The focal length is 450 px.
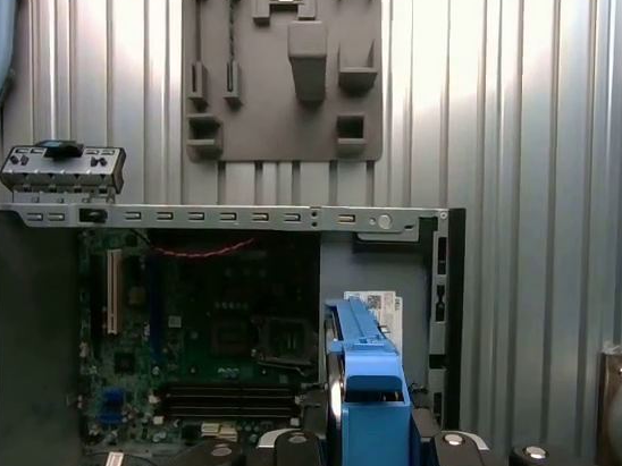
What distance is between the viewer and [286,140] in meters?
0.475

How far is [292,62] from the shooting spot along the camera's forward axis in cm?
35.1

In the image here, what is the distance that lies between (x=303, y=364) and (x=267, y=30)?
34.6 centimetres

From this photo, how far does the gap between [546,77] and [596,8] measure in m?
0.092

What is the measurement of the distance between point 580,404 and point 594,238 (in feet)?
0.599

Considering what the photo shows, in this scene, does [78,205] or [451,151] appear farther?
[451,151]

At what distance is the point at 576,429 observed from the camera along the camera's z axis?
1.549ft

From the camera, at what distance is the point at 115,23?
0.485 m

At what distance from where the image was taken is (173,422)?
468 mm

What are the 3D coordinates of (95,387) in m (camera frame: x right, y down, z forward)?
(-0.224, 0.161, 0.472)

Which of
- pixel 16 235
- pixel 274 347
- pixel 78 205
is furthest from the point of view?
pixel 274 347

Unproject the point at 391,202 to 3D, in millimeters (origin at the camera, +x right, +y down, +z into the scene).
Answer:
(86, -33, 477)

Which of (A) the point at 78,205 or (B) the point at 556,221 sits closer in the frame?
(A) the point at 78,205

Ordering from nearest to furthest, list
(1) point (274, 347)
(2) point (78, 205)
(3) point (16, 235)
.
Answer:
(2) point (78, 205) → (3) point (16, 235) → (1) point (274, 347)

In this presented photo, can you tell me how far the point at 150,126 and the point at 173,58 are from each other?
0.249ft

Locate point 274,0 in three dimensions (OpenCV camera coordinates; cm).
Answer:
(-3.7, -23.6, 46.1)

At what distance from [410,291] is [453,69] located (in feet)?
0.909

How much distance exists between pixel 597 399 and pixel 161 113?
0.566m

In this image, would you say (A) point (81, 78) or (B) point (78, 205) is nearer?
(B) point (78, 205)

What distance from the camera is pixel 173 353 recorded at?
46.9cm

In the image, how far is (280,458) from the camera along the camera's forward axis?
103 millimetres

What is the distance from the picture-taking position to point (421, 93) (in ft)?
1.560

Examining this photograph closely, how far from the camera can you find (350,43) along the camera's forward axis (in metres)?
0.470
